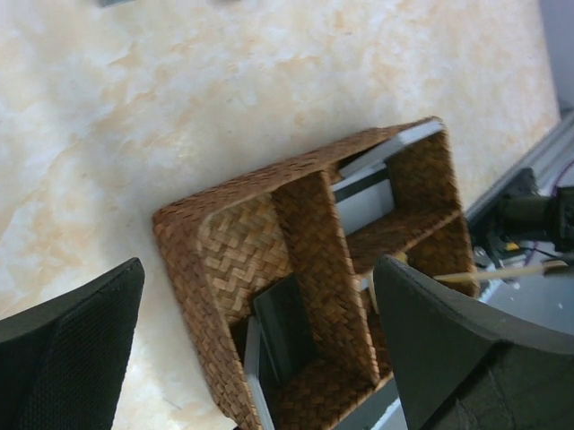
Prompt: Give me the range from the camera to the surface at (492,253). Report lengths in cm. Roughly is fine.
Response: Around 55 centimeters.

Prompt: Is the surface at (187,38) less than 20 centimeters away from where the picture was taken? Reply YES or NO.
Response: NO

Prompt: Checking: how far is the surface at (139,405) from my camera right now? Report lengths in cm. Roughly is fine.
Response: Around 28 centimeters.

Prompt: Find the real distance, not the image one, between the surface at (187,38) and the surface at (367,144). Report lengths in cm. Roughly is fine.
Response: Roughly 16 centimeters.

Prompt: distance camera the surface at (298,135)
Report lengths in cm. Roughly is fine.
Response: Looks like 36 centimeters.

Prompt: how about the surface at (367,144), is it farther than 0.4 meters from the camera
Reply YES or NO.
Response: NO

